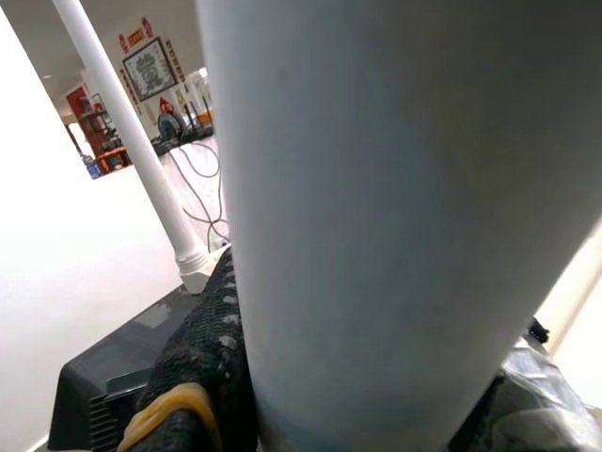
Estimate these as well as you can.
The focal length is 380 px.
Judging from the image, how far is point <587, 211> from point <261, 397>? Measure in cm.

approx 5.3 cm

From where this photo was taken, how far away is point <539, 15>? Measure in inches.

I'd say 1.4 in.

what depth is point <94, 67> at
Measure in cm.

The depth is 66.0 cm.

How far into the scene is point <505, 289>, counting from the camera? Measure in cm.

About 5.1 cm.

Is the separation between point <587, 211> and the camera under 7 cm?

Yes.

